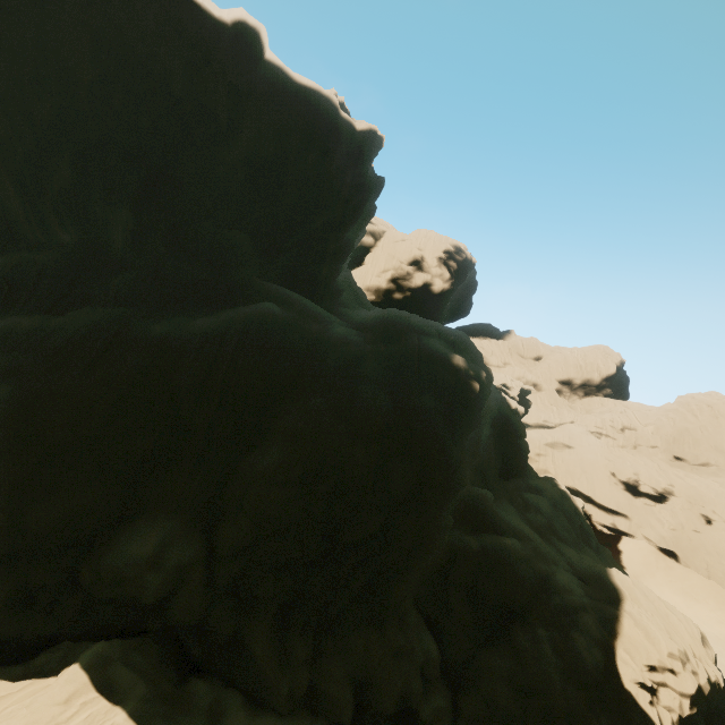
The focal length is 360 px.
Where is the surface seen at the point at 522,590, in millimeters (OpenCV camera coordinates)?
(10592, 15083, 23953)

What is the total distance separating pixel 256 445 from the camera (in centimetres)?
2236

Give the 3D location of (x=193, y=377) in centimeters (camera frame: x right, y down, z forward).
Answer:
(-1039, 94, 2225)

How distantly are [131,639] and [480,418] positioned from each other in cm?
2181

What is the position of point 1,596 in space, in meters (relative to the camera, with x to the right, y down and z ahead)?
(-15.37, 9.96, 15.44)

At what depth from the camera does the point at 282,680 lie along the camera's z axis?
56.5 feet

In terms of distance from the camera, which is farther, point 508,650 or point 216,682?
point 508,650

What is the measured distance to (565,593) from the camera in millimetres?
23578

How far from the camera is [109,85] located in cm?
2030

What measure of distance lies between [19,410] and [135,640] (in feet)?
40.4

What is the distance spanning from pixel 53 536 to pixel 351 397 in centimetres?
1563

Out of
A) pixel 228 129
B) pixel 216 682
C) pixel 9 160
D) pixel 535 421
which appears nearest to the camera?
pixel 216 682

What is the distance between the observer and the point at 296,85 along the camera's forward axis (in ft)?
91.8

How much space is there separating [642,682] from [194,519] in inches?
987

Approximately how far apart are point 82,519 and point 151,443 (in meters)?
4.56

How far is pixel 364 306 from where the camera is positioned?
45031 mm

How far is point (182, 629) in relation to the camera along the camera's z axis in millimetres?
16797

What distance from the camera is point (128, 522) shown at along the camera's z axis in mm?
18516

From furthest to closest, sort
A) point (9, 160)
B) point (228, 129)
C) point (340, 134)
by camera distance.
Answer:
point (340, 134) → point (228, 129) → point (9, 160)

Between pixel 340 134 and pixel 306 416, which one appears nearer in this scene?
pixel 306 416

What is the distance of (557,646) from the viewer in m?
21.0

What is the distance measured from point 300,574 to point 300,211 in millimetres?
26877

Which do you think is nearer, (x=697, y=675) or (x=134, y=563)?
(x=134, y=563)
